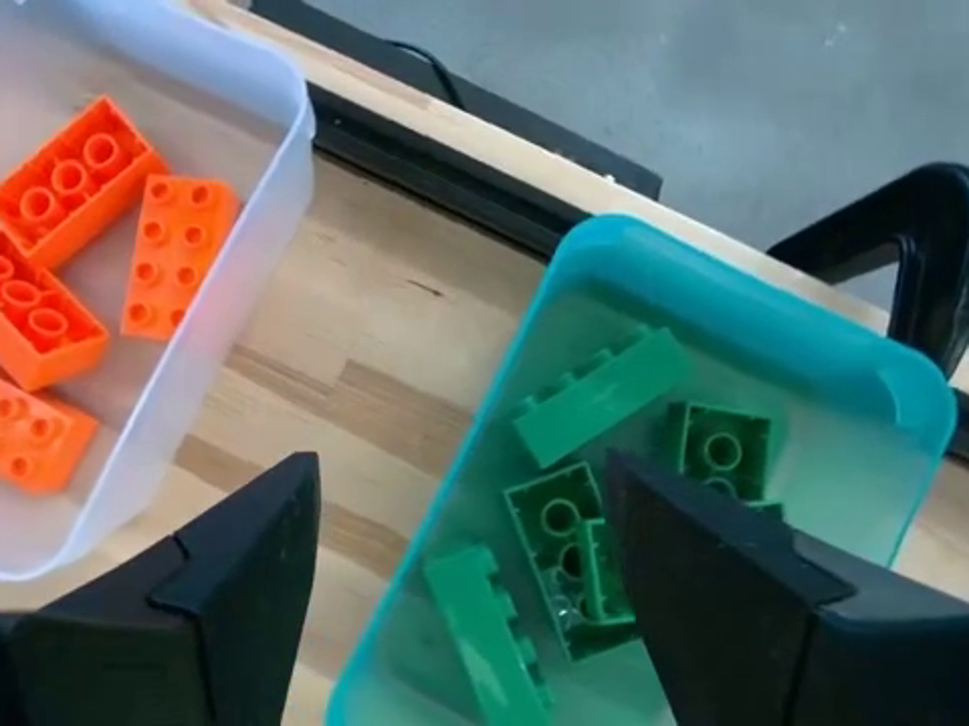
For the fingertips to be even with the green block at <616, 384>, the arm must advance 11.8 centimeters.
Using the gripper's own axes, the move from the fingertips to the orange-red block at <73, 188> is 14.4 centimeters left, 3.0 centimeters up and 17.2 centimeters forward.
In the photo, the green studded plastic brick at <719, 436> is found to the right of the gripper.
Horizontally, the green block at <616, 384> is offset from the gripper to the right.
From the viewpoint of this photo, the green studded plastic brick at <719, 436> is 23.1 centimeters away.
